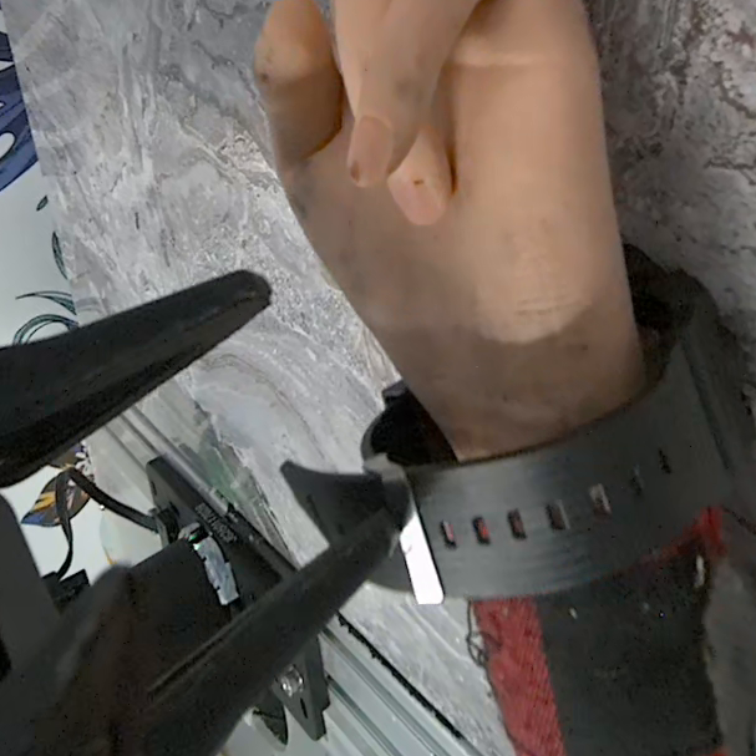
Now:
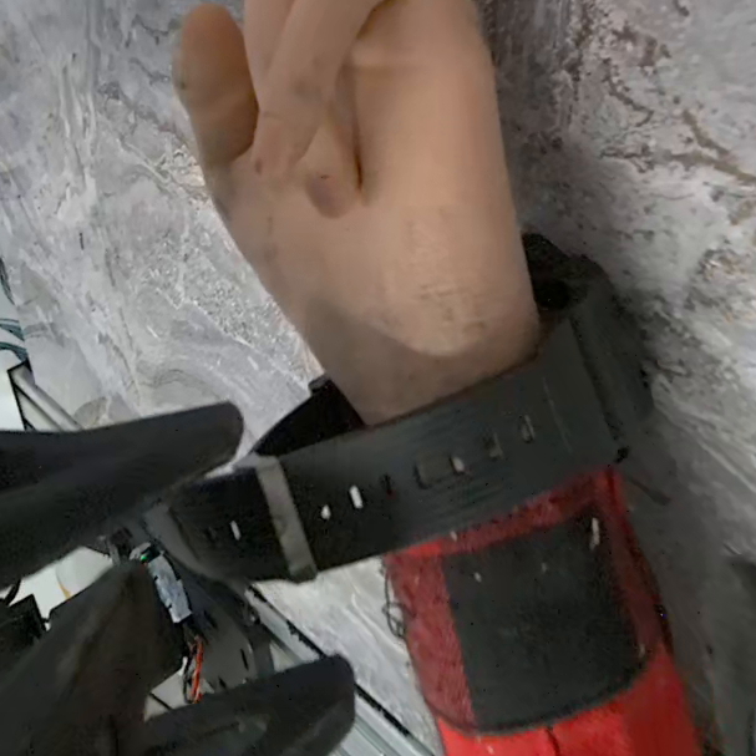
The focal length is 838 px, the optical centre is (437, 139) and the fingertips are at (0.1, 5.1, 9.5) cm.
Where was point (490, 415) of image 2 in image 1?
[597, 455]
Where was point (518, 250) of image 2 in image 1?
[620, 266]
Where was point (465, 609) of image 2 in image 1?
[558, 646]
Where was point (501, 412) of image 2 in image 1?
[609, 452]
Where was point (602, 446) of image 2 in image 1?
[714, 487]
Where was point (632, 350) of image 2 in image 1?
[734, 374]
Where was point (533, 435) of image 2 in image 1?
[639, 473]
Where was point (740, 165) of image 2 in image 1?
out of view
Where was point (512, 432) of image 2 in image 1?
[618, 471]
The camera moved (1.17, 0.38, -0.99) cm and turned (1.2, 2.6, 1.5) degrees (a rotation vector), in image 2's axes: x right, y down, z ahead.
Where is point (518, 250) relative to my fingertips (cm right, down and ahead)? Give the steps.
In image 1: (620, 266)
Lens distortion: small
Without the rotation = (620, 266) rotated by (-1.2, -2.6, -1.5) degrees = (585, 278)
Shift in x = 585 - 518 = 67 px
Pixels from centre = 585 - 437 = 148 px
Depth = (focal length × move right - pixels from centre × move ahead) / shift = (838 × 1.17 - 148 × (-0.99)) / 67 = (980.46 - (-146.52)) / 67 = 1126.98 / 67 = 16.8 cm
Right of the camera = (x - centre x) × depth / focal length = (518 - 437) × 16.8 / 838 = 1.6 cm
Down from the camera = (y - centre y) × depth / focal length = (250 - 139) × 16.8 / 838 = 2.2 cm
From the fingertips = (right, down, depth) - fingertips = (1.6, 2.2, 16.8) - (0.1, 5.1, 9.5) = (1.5, -2.9, 7.3) cm
Is that point where the fingertips would close? no
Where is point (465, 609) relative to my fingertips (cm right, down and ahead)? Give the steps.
In image 1: (558, 646)
Lens distortion: small
Without the rotation = (558, 646) rotated by (-1.2, -2.6, -1.5) degrees = (534, 664)
Shift in x = 534 - 465 = 69 px
Pixels from centre = 534 - 437 = 97 px
Depth = (focal length × move right - pixels from centre × move ahead) / shift = (838 × 1.17 - 97 × (-0.99)) / 69 = (980.46 - (-96.03)) / 69 = 1076.49 / 69 = 15.6 cm
Right of the camera ≈ 0.5 cm
Down from the camera ≈ 8.1 cm
From the fingertips = (right, down, depth) - fingertips = (0.5, 8.1, 15.6) - (0.1, 5.1, 9.5) = (0.4, 3.0, 6.1) cm
Is that point where the fingertips would close? no
